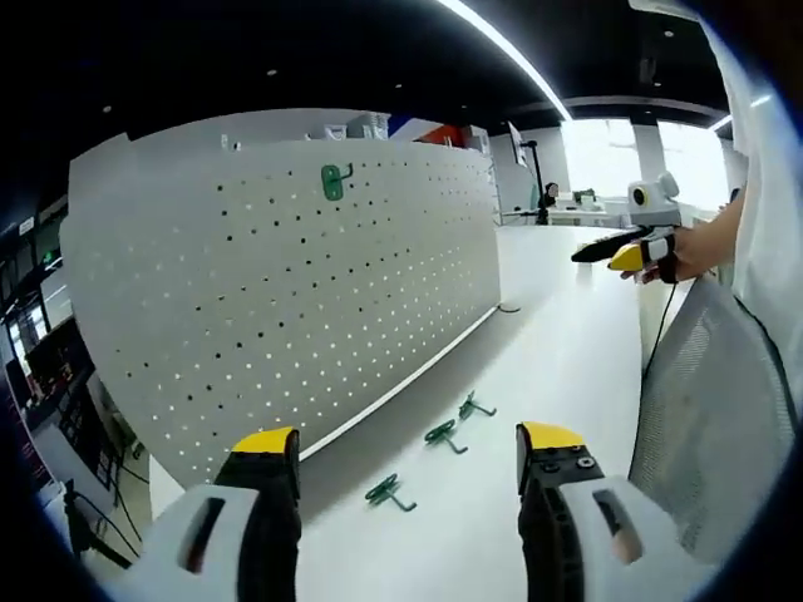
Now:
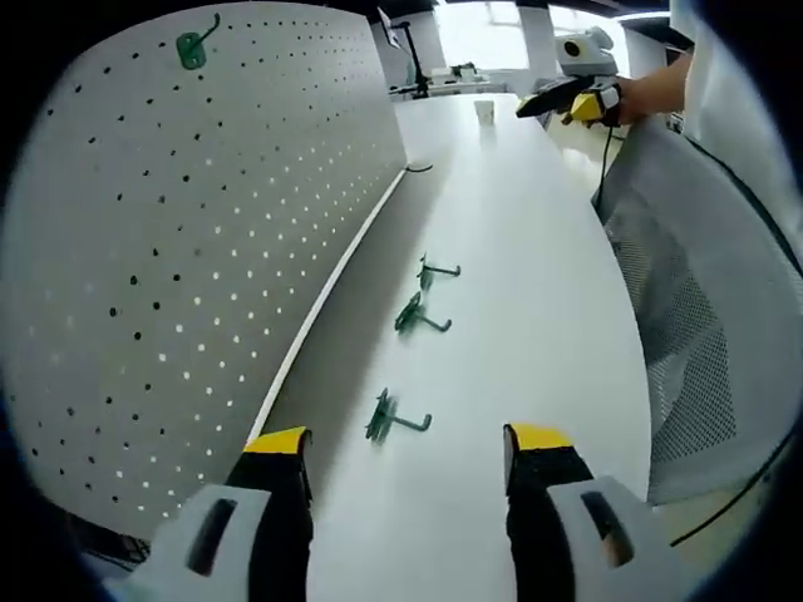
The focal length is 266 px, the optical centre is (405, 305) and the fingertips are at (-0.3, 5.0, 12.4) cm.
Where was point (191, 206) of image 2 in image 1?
[307, 284]
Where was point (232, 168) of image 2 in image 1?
[343, 265]
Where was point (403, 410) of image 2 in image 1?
[400, 493]
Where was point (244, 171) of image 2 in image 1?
[351, 270]
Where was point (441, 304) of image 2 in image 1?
[468, 433]
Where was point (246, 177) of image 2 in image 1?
[351, 275]
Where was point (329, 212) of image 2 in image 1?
[413, 332]
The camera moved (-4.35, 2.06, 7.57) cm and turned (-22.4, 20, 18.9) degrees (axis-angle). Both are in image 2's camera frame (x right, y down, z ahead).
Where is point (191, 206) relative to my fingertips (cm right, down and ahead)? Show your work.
In image 1: (307, 284)
Lens distortion: too large to triangulate
Estimated depth ≈ 13.6 cm
Right of the camera ≈ -15.6 cm
Down from the camera ≈ -7.3 cm
Offset = (right, down, depth) − fingertips = (-15.6, -7.3, 13.6) − (-0.3, 5.0, 12.4) = (-15.3, -12.3, 1.2) cm
Between the fingers? no
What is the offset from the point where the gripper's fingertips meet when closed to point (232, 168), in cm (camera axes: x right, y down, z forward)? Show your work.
In image 1: (343, 265)
Lens distortion: too large to triangulate
Estimated depth ≈ 16.3 cm
Right of the camera ≈ -14.2 cm
Down from the camera ≈ -11.3 cm
Offset = (right, down, depth) − fingertips = (-14.2, -11.3, 16.3) − (-0.3, 5.0, 12.4) = (-13.9, -16.3, 3.9) cm
Between the fingers? no
